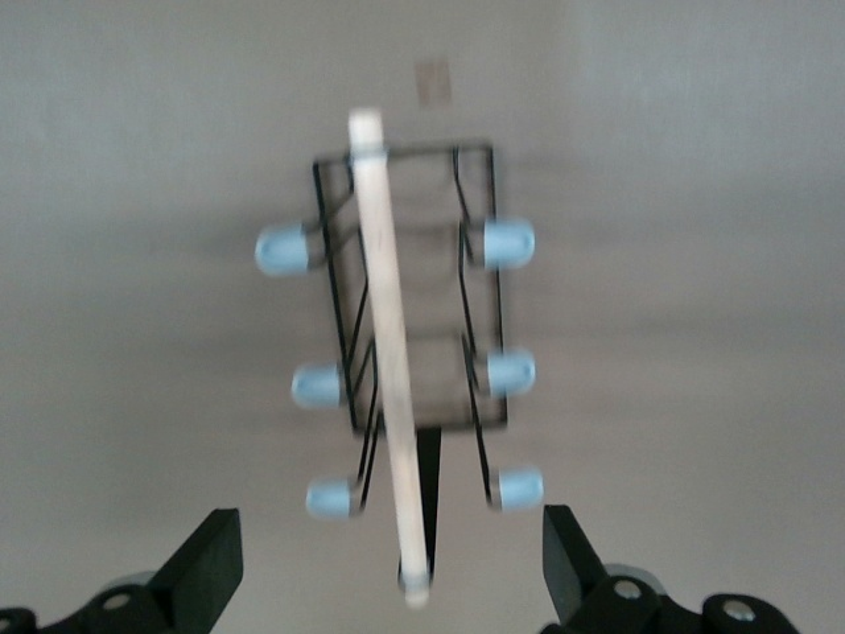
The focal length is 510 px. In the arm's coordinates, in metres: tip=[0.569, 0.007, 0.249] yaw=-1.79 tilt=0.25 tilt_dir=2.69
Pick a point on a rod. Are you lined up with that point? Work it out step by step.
Rod: pixel (392, 396)
Going straight down, the gripper lands at: (413, 401)
Gap right in the picture: about -0.009 m
Gap up in the picture: about 0.004 m
Picture right, in the arm's axes = (cos(yaw), sin(yaw)) = (cos(-1.79), sin(-1.79)) = (-0.217, -0.976)
Picture up, in the arm's axes = (-sin(yaw), cos(yaw)) = (0.976, -0.217)
Move = gap right * picture right + gap up * picture up = -0.009 * (-0.217, -0.976) + 0.004 * (0.976, -0.217) = (0.006, 0.008) m
New position = tip + move = (0.569, 0.007) + (0.006, 0.008) = (0.575, 0.015) m
Distance to move = sqrt(0.006^2 + 0.008^2) = 0.010 m
Lined up (within 0.02 m)? 0.010 < 0.02, so yes
